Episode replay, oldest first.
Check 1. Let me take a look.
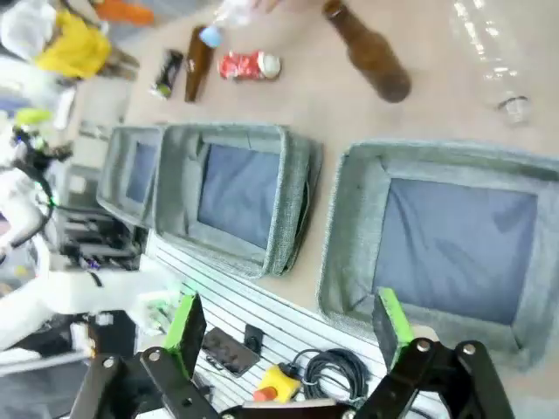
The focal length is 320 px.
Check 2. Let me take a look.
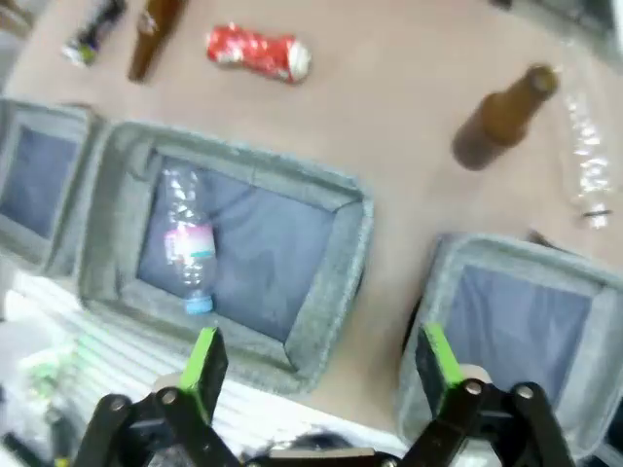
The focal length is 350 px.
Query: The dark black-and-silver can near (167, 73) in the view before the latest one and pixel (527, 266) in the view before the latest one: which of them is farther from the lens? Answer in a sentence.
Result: That's the dark black-and-silver can near (167, 73) in the view before the latest one.
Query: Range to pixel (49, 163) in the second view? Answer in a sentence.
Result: I'd estimate 44.8cm.
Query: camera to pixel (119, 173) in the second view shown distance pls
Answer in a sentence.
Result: It's 36.7cm away.
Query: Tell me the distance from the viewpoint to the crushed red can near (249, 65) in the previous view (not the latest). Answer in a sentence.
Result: I'd estimate 53.2cm.
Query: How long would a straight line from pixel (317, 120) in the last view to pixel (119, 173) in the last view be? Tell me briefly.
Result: Roughly 24.5cm in a straight line.
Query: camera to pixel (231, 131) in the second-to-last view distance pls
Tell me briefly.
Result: Roughly 50.8cm.
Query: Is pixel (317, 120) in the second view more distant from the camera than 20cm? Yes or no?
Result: Yes
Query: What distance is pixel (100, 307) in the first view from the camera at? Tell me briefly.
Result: Approximately 76.4cm.
